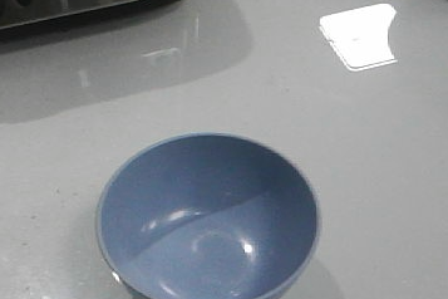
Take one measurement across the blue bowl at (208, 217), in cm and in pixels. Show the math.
Real size ≈ 13.1 cm
Edge pixels: (97, 222), (318, 222)
Apparent size = 318 − 97 = 221 px
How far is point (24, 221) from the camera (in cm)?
43.9
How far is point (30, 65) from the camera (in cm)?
54.1
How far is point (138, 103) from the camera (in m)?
0.51
